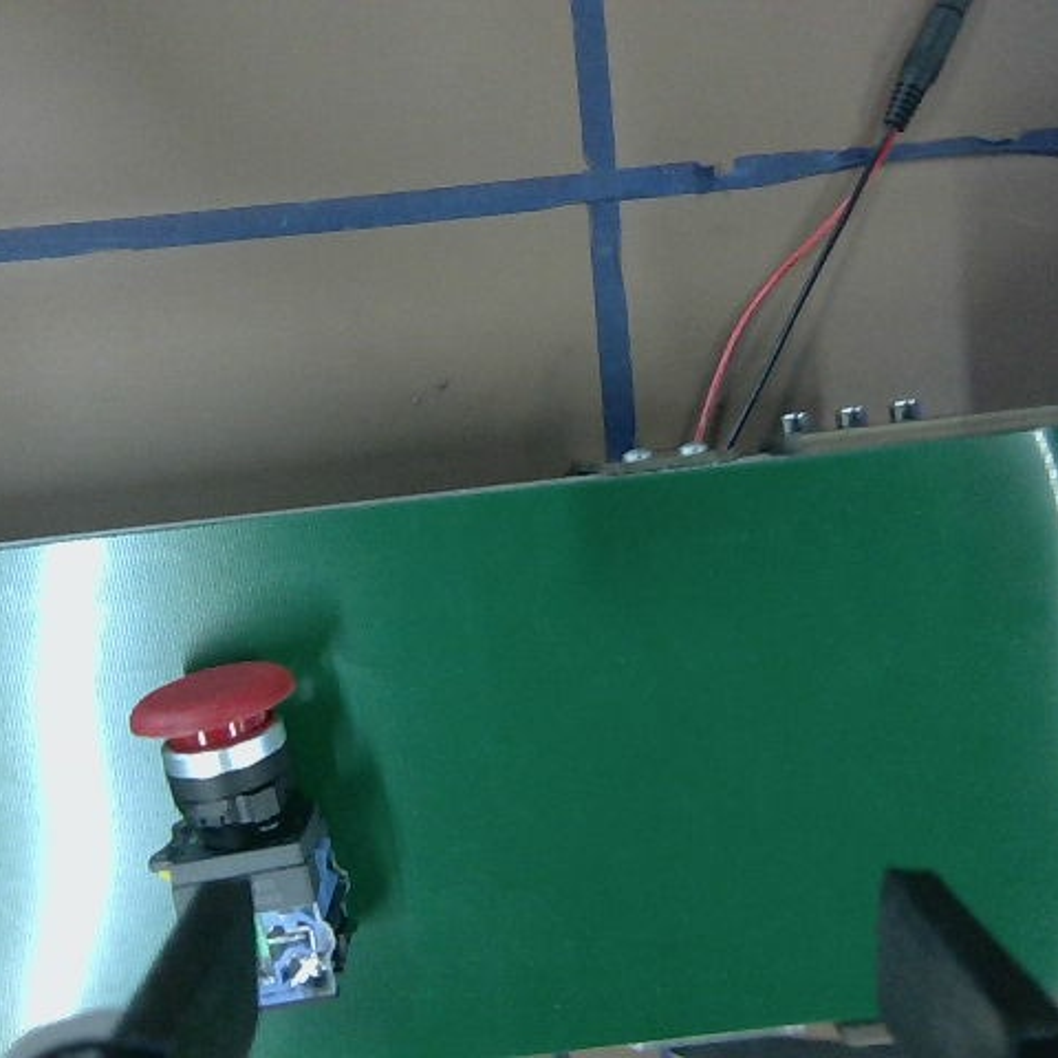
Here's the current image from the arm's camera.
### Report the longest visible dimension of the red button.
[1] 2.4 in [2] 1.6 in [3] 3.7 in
2

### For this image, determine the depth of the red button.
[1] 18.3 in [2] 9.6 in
2

